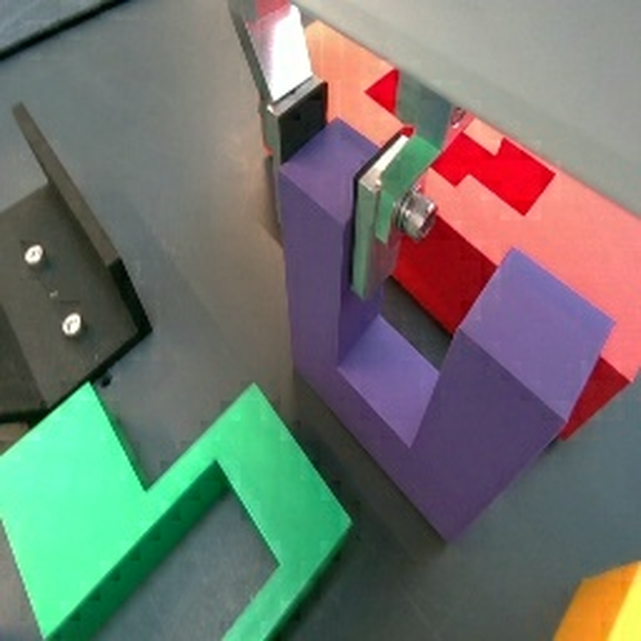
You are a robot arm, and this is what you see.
### Estimate depth: the point at (389, 256). Answer in cm. Digits only.
14.8

### Which is closer: the point at (221, 133), the point at (249, 266)?
point at (249, 266)

### So how far is the point at (249, 266) from the point at (196, 466)? Answer in cm. Digits only.
10.7

### Seen from the camera, which is farther off, the point at (346, 229) or the point at (196, 466)?
point at (196, 466)

### the depth at the point at (381, 429)? Answer in cm. Digits only.
17.9

### Estimate the camera's range to the point at (557, 602). Answer in cm. Digits only.
16.6

